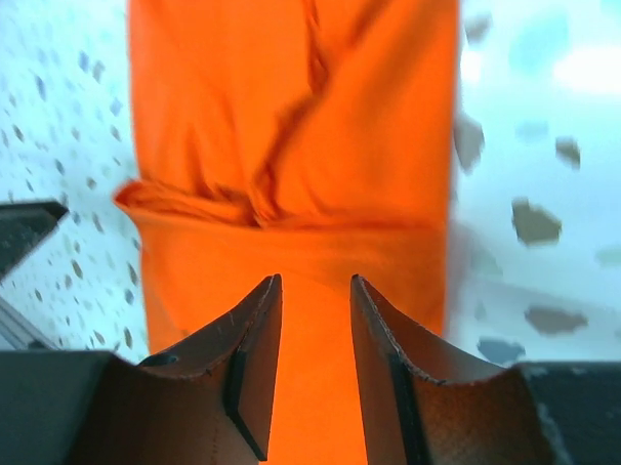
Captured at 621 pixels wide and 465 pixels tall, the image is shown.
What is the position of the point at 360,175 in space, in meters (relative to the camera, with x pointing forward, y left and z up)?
(0.183, -0.023, 0.026)

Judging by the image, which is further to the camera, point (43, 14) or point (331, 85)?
point (43, 14)

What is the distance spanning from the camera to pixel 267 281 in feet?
0.449

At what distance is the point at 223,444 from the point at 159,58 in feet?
0.820

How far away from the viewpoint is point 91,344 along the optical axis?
0.426m

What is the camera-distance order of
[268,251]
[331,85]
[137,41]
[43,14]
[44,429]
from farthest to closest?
[43,14] > [137,41] > [268,251] > [331,85] > [44,429]

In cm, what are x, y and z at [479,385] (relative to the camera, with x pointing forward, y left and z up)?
(4.0, -1.7, -1.5)

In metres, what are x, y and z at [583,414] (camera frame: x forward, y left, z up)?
(0.030, -0.021, -0.014)

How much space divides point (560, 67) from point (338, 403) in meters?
0.181

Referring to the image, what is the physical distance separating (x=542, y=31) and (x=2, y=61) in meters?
0.497

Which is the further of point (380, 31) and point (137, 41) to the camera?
point (137, 41)

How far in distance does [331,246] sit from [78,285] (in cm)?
33.7

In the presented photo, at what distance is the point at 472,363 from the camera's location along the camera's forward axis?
71 millimetres

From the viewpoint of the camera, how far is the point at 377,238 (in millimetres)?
181

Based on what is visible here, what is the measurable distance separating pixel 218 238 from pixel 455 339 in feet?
0.465

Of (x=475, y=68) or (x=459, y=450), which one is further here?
(x=475, y=68)

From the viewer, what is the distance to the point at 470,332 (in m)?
0.174

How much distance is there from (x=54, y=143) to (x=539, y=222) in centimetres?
41.0

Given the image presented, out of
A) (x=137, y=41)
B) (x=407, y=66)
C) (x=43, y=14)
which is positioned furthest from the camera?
(x=43, y=14)

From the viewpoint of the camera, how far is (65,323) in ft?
1.512

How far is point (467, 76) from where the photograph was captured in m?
0.155

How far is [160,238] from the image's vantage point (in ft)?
0.911

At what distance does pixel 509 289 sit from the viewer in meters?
0.160
